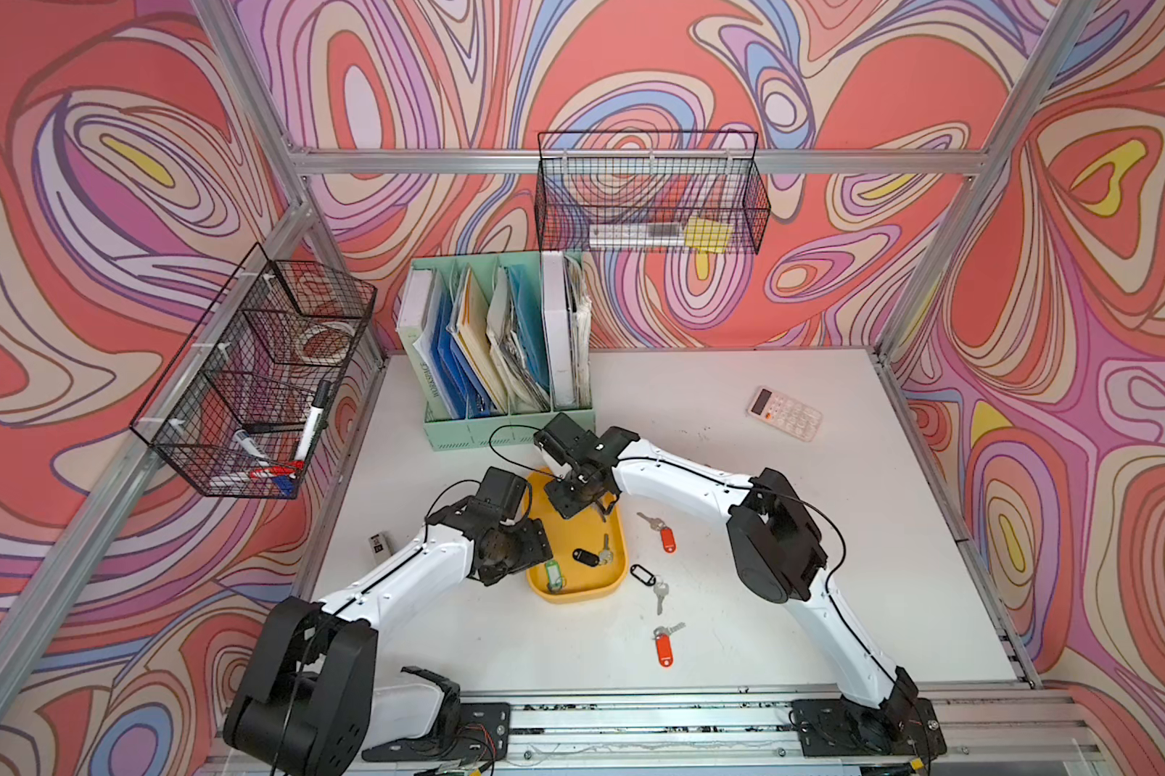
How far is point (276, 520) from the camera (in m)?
0.899
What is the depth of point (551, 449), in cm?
78.1
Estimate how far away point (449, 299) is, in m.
0.978
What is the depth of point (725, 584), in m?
0.893
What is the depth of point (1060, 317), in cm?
78.4
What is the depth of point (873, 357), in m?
1.253
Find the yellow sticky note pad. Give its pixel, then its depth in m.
(701, 233), 0.931 m
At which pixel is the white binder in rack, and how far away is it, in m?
(557, 329), 0.954 m
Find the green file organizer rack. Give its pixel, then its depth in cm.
(497, 346), 93.7 cm
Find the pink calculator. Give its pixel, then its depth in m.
(785, 414), 1.098 m
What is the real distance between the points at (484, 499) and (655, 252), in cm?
63.8
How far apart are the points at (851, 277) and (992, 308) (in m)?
0.288
